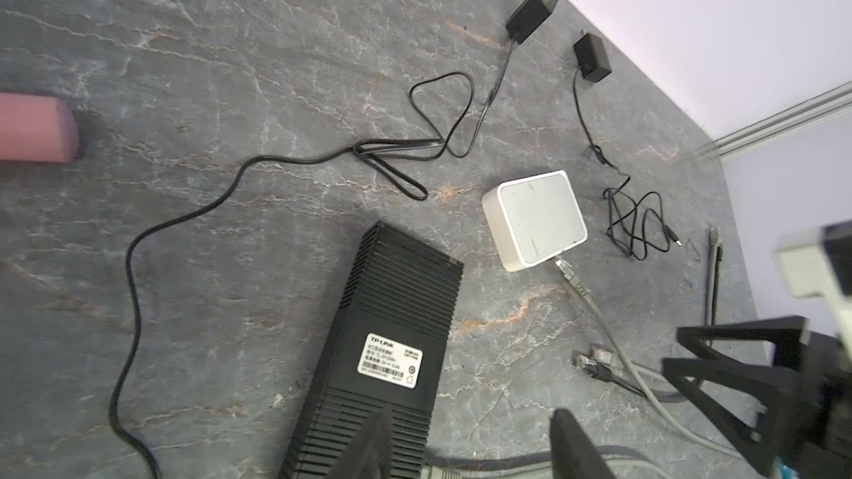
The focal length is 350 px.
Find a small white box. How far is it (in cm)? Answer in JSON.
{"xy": [531, 207], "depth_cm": 30.8}
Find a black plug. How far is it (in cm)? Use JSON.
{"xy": [538, 5], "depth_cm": 36.7}
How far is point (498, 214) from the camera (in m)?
0.293
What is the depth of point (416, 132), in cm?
28.3
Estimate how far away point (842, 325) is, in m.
0.187
